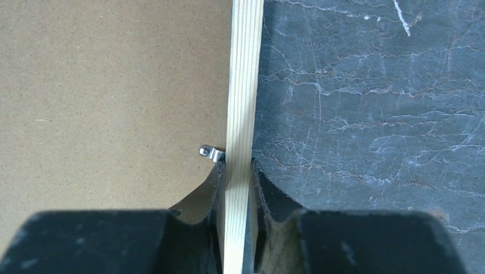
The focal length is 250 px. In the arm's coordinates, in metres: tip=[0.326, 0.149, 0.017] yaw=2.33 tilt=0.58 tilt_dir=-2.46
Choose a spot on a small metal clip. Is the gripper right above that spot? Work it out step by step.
Small metal clip: at (209, 152)
Spot straight below the gripper: (238, 163)
Error right in the image ~ -0.017 m
Error up in the image ~ 0.007 m
Image right, in the arm's axes = (cos(yaw), sin(yaw)) = (cos(2.33), sin(2.33)) = (-0.688, 0.725)
Image up, in the arm's axes = (-sin(yaw), cos(yaw)) = (-0.725, -0.688)
Move = error right * image right + error up * image up = -0.017 * (-0.688, 0.725) + 0.007 * (-0.725, -0.688) = (0.007, -0.017) m
Target = tip + move = (0.326, 0.149) + (0.007, -0.017) = (0.333, 0.132) m
Length of the move = sqrt(0.007**2 + (-0.017)**2) = 0.018 m
Lined up (within 0.02 m)? 0.018 < 0.02, so yes
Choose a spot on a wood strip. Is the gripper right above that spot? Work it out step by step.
Wood strip: at (234, 228)
Spot straight below the gripper: (238, 163)
Error right in the image ~ -0.002 m
Error up in the image ~ -0.047 m
Image right, in the arm's axes = (cos(yaw), sin(yaw)) = (cos(2.33), sin(2.33)) = (-0.688, 0.725)
Image up, in the arm's axes = (-sin(yaw), cos(yaw)) = (-0.725, -0.688)
Move = error right * image right + error up * image up = -0.002 * (-0.688, 0.725) + (-0.047) * (-0.725, -0.688) = (0.035, 0.031) m
Target = tip + move = (0.326, 0.149) + (0.035, 0.031) = (0.361, 0.180) m
Length of the move = sqrt(0.035**2 + 0.031**2) = 0.047 m
Lined up (within 0.02 m)? 0.047 >= 0.02, so no
